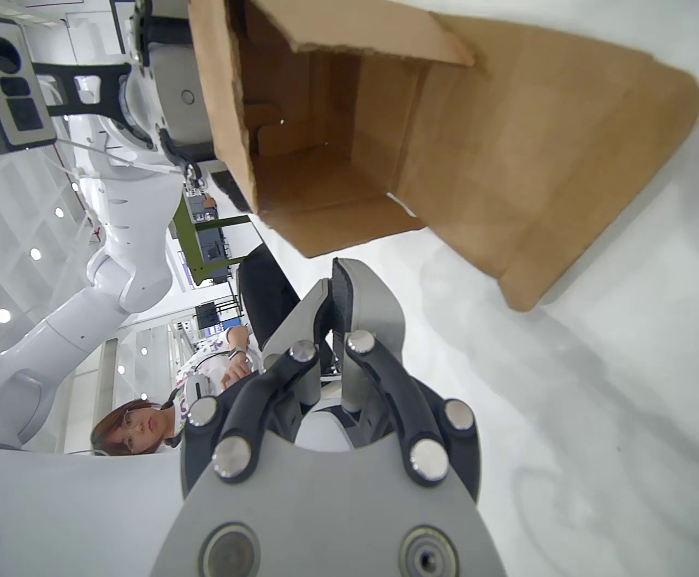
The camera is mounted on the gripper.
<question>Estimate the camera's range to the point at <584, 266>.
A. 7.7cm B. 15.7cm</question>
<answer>A. 7.7cm</answer>
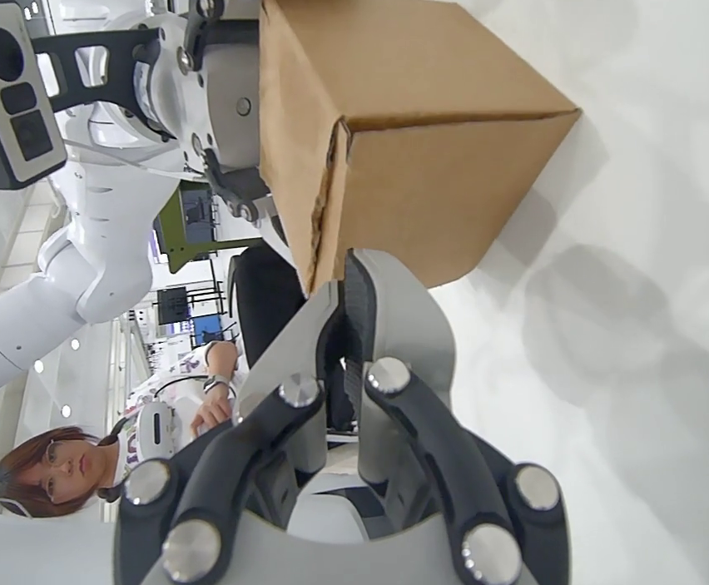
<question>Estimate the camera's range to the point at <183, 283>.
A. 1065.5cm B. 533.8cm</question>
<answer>B. 533.8cm</answer>
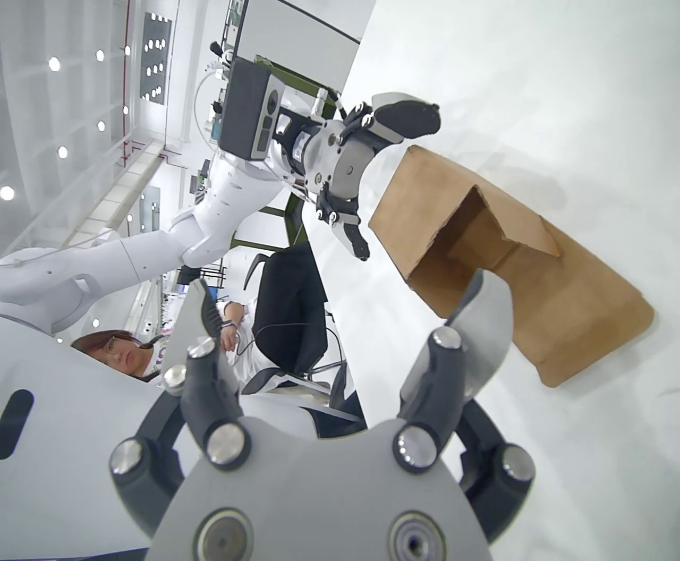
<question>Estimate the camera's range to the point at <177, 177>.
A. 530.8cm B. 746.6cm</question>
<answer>A. 530.8cm</answer>
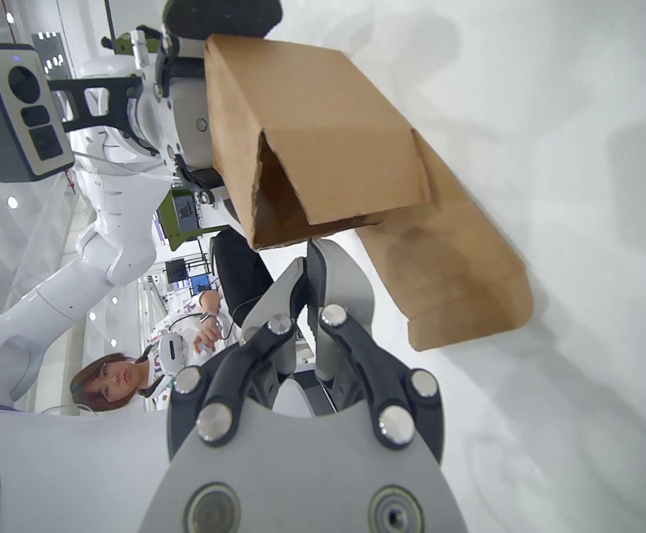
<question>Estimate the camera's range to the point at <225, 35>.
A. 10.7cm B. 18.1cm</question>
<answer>A. 10.7cm</answer>
